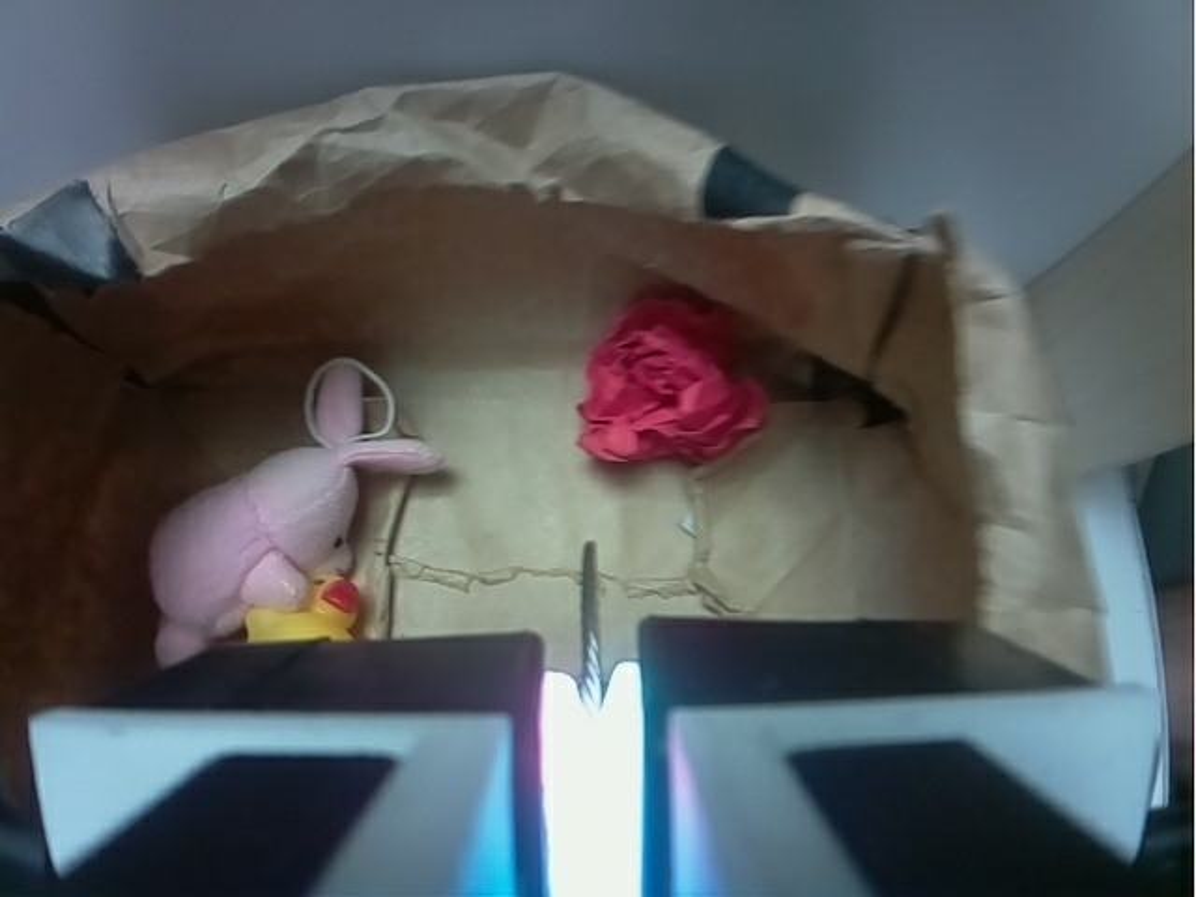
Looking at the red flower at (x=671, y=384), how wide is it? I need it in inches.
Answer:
2.0 inches.
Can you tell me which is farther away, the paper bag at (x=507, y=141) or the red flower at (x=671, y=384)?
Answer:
The red flower.
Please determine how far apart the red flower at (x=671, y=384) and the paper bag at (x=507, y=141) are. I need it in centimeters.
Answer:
7.9 centimeters.
